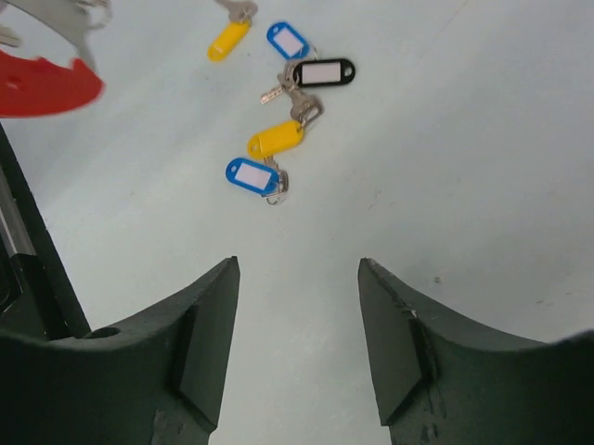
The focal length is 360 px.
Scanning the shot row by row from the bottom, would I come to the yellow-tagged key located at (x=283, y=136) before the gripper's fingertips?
no
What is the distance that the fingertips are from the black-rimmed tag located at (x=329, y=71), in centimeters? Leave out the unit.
18.9
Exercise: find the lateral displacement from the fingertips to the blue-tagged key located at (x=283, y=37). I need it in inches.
0.5 to the left
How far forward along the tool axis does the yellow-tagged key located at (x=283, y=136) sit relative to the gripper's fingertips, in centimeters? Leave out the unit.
14.9
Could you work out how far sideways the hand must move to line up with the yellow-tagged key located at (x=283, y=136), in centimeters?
1.2 to the left
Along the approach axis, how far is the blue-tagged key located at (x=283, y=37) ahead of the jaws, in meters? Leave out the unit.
0.234
